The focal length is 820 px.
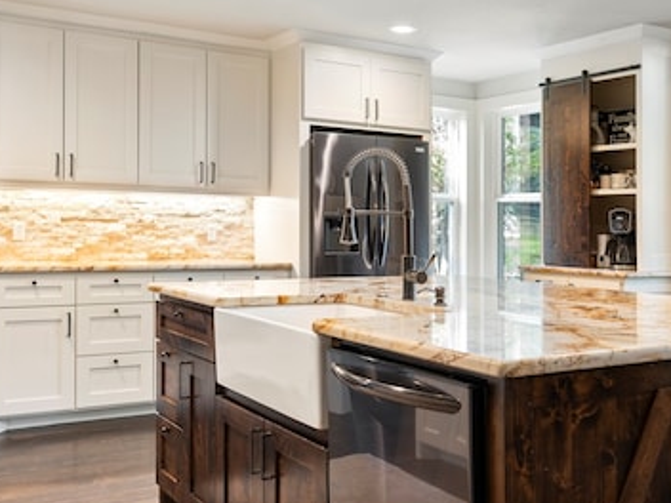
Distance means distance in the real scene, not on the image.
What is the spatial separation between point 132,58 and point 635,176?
3325mm

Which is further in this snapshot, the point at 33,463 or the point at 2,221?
the point at 2,221

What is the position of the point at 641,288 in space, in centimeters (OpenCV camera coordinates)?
(196, 24, 510)

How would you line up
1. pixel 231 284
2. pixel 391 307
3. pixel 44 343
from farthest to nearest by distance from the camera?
pixel 44 343 > pixel 231 284 > pixel 391 307

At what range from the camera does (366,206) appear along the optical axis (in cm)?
565

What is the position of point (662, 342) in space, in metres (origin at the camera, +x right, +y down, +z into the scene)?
(0.69, 0.19, 1.68)

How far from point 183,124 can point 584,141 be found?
2659 mm

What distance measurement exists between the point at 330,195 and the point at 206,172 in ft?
2.75

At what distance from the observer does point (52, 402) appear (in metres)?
4.85

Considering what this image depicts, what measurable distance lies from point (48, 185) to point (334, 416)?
365 centimetres

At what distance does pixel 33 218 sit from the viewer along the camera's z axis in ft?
17.7

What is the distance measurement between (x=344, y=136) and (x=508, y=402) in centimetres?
422

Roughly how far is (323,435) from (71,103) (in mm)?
3689

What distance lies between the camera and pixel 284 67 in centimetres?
570

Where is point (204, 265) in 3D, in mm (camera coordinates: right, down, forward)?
(-811, 91, 5265)

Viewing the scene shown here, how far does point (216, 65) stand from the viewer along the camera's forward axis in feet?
18.5

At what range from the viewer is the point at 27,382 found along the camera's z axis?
15.7ft

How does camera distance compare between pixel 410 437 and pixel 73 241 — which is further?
pixel 73 241

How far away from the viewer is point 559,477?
153 cm

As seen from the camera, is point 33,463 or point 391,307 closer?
point 391,307

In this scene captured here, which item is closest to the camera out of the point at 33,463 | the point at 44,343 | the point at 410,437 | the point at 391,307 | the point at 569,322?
the point at 410,437

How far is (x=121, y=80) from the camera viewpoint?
17.4 ft

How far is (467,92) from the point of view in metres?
7.43
